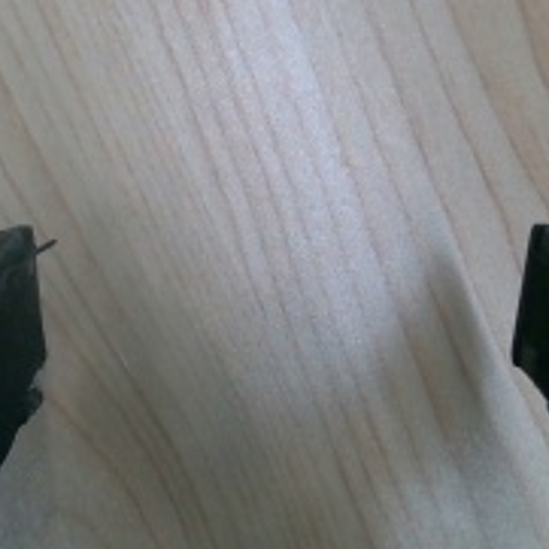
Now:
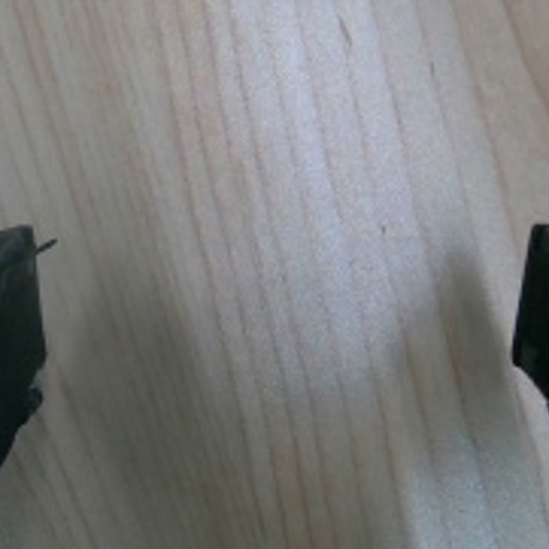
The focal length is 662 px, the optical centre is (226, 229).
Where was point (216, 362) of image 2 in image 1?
[202, 167]
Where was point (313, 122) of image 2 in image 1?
out of view
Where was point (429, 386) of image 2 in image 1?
[400, 169]
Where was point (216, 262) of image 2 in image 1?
[191, 78]
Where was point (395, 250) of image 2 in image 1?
[354, 52]
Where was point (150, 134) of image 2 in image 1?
out of view
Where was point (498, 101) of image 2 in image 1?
out of view
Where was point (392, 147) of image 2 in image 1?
out of view
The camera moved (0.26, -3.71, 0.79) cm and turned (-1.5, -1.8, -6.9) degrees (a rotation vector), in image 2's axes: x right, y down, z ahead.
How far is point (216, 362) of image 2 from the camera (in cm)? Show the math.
Match in image 1: (202, 167)
Lens distortion: small
With the camera's turn undone = (202, 167) rotated by (1.5, 1.8, 6.9) degrees = (231, 148)
Shift in y = 148 − 362 = -214 px
Pixels from centre = 148 − 229 = -81 px
Depth = (focal length × move down − pixels from centre × move ahead) ÷ shift = (662 × (-3.71) − (-81) × 0.79) ÷ (-214) = (-2456.02 − (-63.99)) ÷ (-214) = -2392.03 ÷ (-214) = 11.2 cm
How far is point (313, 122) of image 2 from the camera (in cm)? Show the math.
Match in image 1: out of view, so can't triangulate
Depth by eye ≈ 11.7 cm
